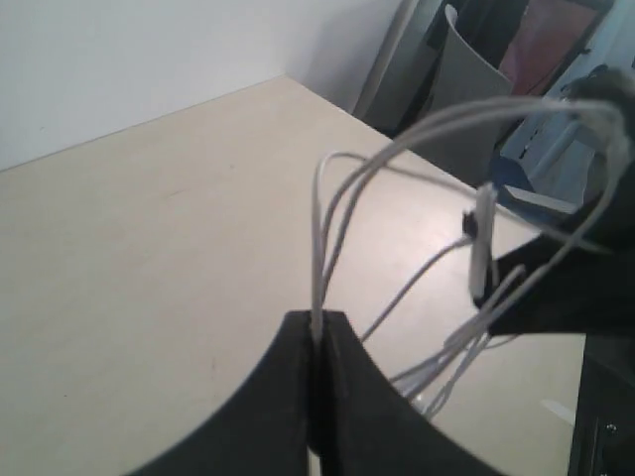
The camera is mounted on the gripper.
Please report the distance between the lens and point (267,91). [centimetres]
Depth: 96.8 centimetres.
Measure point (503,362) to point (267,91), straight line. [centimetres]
roughly 64.6 centimetres
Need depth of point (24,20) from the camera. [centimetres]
Roughly 49.8 centimetres from the viewpoint.
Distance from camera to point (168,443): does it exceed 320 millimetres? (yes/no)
yes
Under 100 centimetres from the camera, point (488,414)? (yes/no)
yes
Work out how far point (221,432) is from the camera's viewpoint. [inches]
2.7 inches from the camera.
